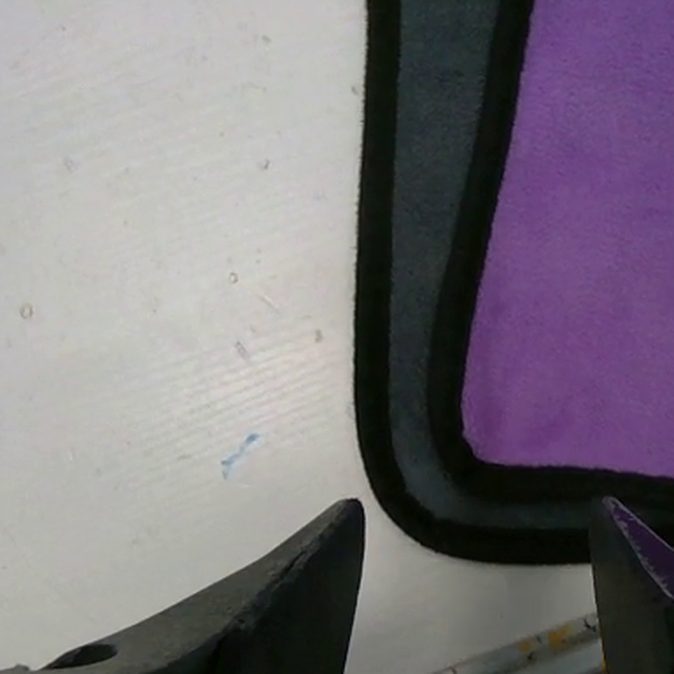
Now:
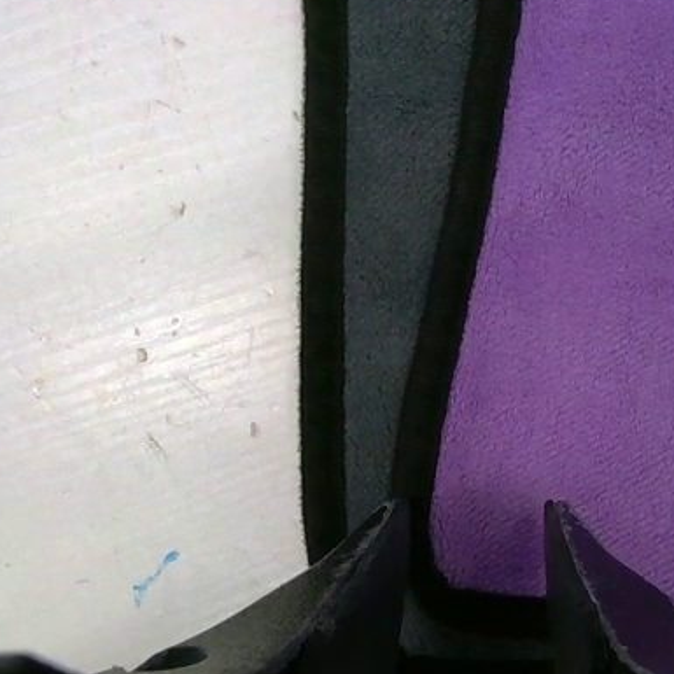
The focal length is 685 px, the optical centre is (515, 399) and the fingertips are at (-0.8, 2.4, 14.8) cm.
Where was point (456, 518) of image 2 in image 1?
[480, 400]
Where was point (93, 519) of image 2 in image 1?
[193, 407]
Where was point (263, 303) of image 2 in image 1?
[327, 236]
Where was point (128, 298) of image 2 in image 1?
[224, 233]
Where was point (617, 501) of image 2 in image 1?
[611, 390]
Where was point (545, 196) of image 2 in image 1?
[552, 142]
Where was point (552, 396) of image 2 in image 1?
[558, 304]
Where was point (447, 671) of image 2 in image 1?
[470, 533]
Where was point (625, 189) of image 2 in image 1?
[619, 137]
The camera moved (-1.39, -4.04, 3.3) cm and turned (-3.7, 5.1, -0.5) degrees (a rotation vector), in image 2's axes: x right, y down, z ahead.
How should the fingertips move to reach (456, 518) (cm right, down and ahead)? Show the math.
In image 1: (480, 400)
Lens distortion: small
Without the rotation = (480, 400) rotated by (3.7, -5.1, 0.5) degrees = (418, 355)
Shift in y = 355 − 518 = -163 px
Pixels from centre = 355 − 399 = -44 px
Depth = (focal length × move down − pixels from centre × move ahead) / shift = (685 × (-4.04) − (-44) × 3.3) / (-163) = (-2767.4 − (-145.2)) / (-163) = -2622.2 / (-163) = 16.1 cm
Right of the camera = (x − centre x) × depth / focal length = (456 − 515) × 16.1 / 685 = -1.4 cm
Down from the camera = (y − centre y) × depth / focal length = (518 − 399) × 16.1 / 685 = 2.8 cm
Offset = (right, down, depth) − fingertips = (-1.4, 2.8, 16.1) − (-0.8, 2.4, 14.8) = (-0.6, 0.4, 1.3) cm
Between the fingers? maybe
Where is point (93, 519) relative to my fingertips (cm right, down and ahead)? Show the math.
In image 1: (193, 407)
Lens distortion: small
Without the rotation = (193, 407) rotated by (3.7, -5.1, 0.5) degrees = (115, 359)
Shift in y = 359 − 519 = -160 px
Pixels from centre = 359 − 399 = -40 px
Depth = (focal length × move down − pixels from centre × move ahead) / shift = (685 × (-4.04) − (-40) × 3.3) / (-160) = (-2767.4 − (-132)) / (-160) = -2635.4 / (-160) = 16.5 cm
Right of the camera = (x − centre x) × depth / focal length = (93 − 515) × 16.5 / 685 = -10.2 cm
Down from the camera = (y − centre y) × depth / focal length = (519 − 399) × 16.5 / 685 = 2.9 cm
Offset = (right, down, depth) − fingertips = (-10.2, 2.9, 16.5) − (-0.8, 2.4, 14.8) = (-9.4, 0.5, 1.7) cm
Between the fingers? no
